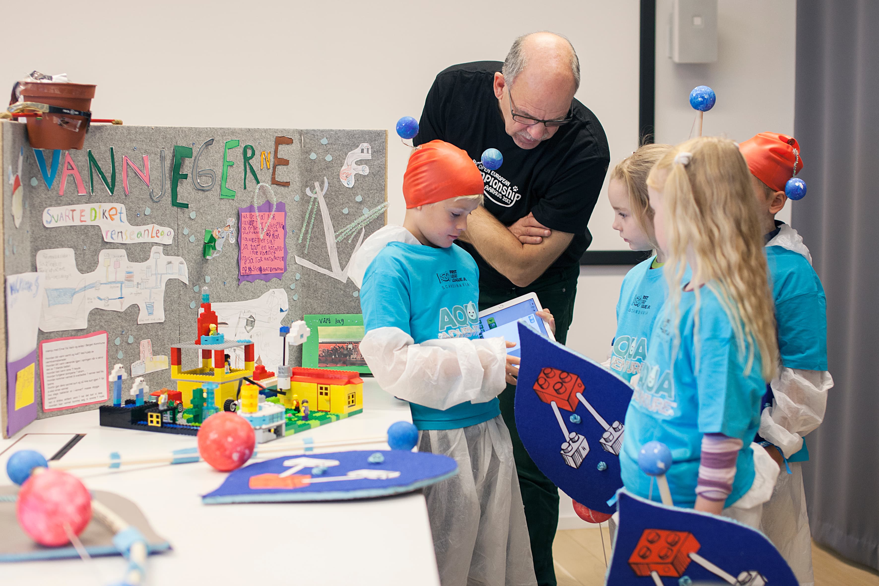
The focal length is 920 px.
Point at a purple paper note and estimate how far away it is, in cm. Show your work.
Position in the image: (11, 394)
Edge pixels: (11, 437), (21, 358)
Apparent size = sqrt((21 - 11)^2 + (437 - 358)^2) = 80 px
True size: about 16.0 cm
Depth = focal length * true size / apparent size = 920 * 16.0 / 80 = 184.0 cm
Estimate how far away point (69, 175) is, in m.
2.00
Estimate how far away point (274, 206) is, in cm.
229.4
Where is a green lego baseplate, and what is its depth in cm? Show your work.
Position in the image: (297, 418)
Edge pixels: (184, 418), (362, 411)
Apparent size = sqrt((362 - 184)^2 + (418 - 411)^2) = 178 px
True size: about 36.4 cm
Depth = focal length * true size / apparent size = 920 * 36.4 / 178 = 188.1 cm
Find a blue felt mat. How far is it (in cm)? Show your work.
Position in the image: (333, 478)
Edge pixels: (201, 497), (456, 466)
Apparent size = sqrt((456 - 201)^2 + (497 - 466)^2) = 257 px
True size: about 41.9 cm
Depth = focal length * true size / apparent size = 920 * 41.9 / 257 = 150.0 cm
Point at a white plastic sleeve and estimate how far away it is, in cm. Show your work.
Position in the image: (436, 368)
Edge pixels: (364, 358), (503, 377)
Apparent size = sqrt((503 - 364)^2 + (377 - 358)^2) = 140 px
True size: about 28.8 cm
Depth = focal length * true size / apparent size = 920 * 28.8 / 140 = 189.3 cm
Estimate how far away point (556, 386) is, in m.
1.86
